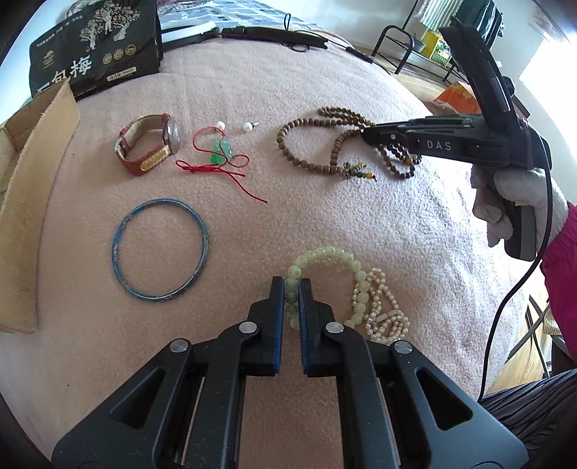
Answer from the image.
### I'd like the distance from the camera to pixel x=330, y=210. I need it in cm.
16.5 cm.

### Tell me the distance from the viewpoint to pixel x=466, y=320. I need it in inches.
5.9 in.

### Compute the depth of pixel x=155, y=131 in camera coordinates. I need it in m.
0.166 m.

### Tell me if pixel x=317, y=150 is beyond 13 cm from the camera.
Yes.

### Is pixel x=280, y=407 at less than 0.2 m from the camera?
Yes.

